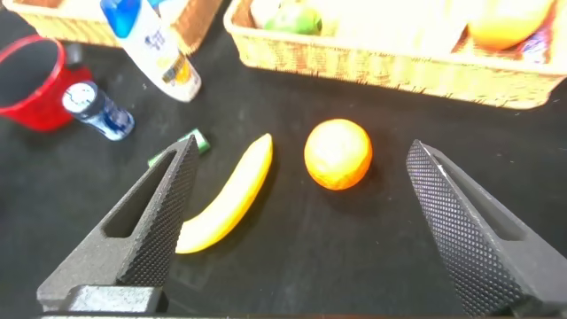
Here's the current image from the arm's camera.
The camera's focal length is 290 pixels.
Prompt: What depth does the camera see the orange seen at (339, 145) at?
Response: The camera is 28.6 cm from the orange seen at (339, 145).

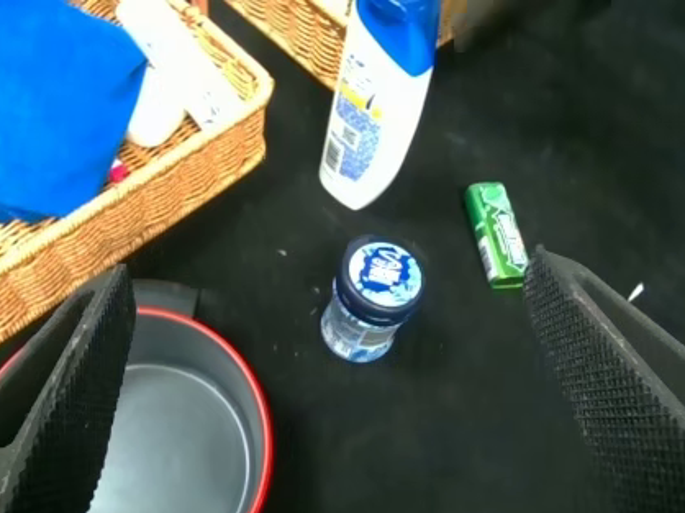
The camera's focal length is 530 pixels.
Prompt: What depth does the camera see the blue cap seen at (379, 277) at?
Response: The camera is 28.5 cm from the blue cap seen at (379, 277).

